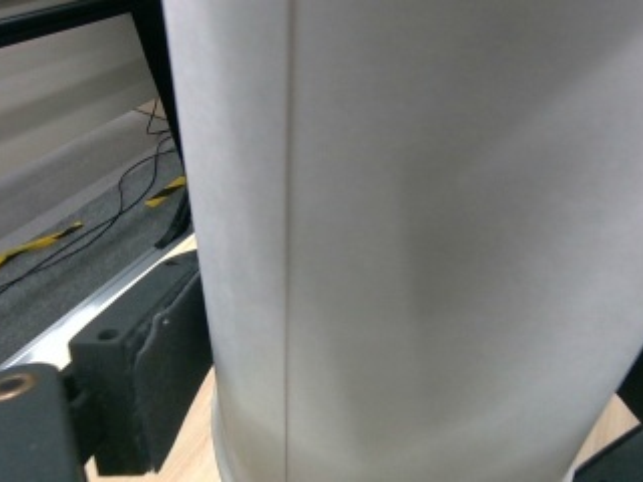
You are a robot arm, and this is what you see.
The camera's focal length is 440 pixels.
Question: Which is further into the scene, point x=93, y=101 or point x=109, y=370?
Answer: Point x=93, y=101

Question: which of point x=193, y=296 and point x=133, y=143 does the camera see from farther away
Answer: Point x=133, y=143

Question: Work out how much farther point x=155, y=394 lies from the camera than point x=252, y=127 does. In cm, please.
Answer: 2.8cm

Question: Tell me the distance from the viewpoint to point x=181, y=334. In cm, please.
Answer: 8.1cm

